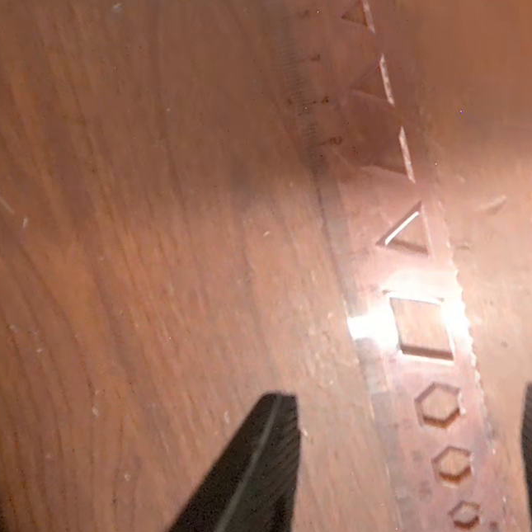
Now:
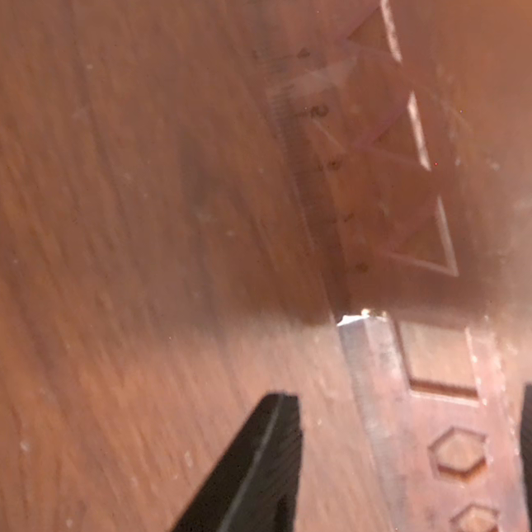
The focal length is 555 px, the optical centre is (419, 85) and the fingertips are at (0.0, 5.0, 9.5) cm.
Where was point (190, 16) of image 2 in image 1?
[243, 75]
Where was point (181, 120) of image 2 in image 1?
[234, 149]
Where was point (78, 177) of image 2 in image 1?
[154, 193]
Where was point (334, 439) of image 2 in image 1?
[341, 397]
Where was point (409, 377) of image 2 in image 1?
[400, 343]
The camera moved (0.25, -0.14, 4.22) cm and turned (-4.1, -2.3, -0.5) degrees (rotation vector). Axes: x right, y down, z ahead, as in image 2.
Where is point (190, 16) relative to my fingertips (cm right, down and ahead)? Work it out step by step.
Same point in image 1: (243, 75)
Lens distortion: small
Without the rotation = (243, 75) rotated by (4.1, 2.3, 0.5) degrees = (267, 34)
Shift in x = 267 - 190 = 77 px
Pixels from centre = 267 - 419 = -152 px
Depth = (focal length · move right - pixels from centre · move ahead) / shift = (555 · 0.25 - (-152) · 4.22) / 77 = (138.75 - (-641.44)) / 77 = 780.19 / 77 = 10.1 cm
Right of the camera = (x - centre x) · depth / focal length = (190 - 419) · 10.1 / 555 = -4.2 cm
Down from the camera = (y - centre y) · depth / focal length = (16 - 85) · 10.1 / 555 = -1.3 cm
Offset = (right, down, depth) - fingertips = (-4.2, -1.3, 10.1) - (0.0, 5.0, 9.5) = (-4.2, -6.3, 0.6) cm
Between the fingers? no
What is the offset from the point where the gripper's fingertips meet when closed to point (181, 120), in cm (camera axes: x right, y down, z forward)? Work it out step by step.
Same point in image 1: (234, 149)
Lens distortion: small
Without the rotation = (234, 149) rotated by (4.1, 2.3, 0.5) degrees = (259, 107)
Shift in x = 259 - 181 = 78 px
Pixels from centre = 259 - 419 = -160 px
Depth = (focal length · move right - pixels from centre · move ahead) / shift = (555 · 0.25 - (-160) · 4.22) / 78 = (138.75 - (-675.2)) / 78 = 813.95 / 78 = 10.4 cm
Right of the camera = (x - centre x) · depth / focal length = (181 - 419) · 10.4 / 555 = -4.5 cm
Down from the camera = (y - centre y) · depth / focal length = (120 - 85) · 10.4 / 555 = 0.7 cm
Offset = (right, down, depth) - fingertips = (-4.5, 0.7, 10.4) - (0.0, 5.0, 9.5) = (-4.5, -4.3, 0.9) cm
Between the fingers? no
